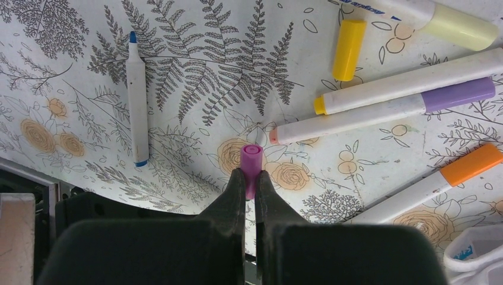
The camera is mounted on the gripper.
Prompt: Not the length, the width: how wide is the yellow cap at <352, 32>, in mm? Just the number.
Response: 12

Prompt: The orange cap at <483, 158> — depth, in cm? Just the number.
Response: 14.8

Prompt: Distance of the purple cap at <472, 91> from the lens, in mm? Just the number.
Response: 130

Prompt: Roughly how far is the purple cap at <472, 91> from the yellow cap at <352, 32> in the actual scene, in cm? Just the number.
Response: 6.9

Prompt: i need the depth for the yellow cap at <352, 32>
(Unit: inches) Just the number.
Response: 5.2

